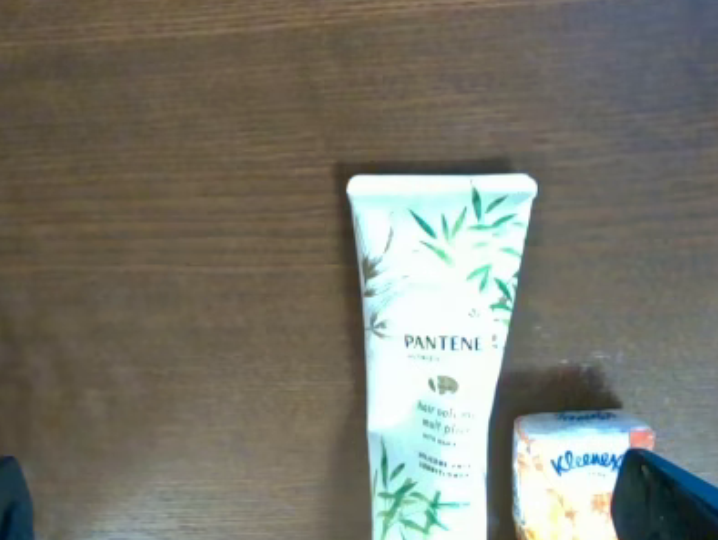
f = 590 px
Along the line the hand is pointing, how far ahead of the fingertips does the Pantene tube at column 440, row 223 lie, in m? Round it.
~0.15 m
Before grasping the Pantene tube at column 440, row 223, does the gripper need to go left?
no
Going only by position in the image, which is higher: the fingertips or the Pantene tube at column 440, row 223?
the Pantene tube at column 440, row 223
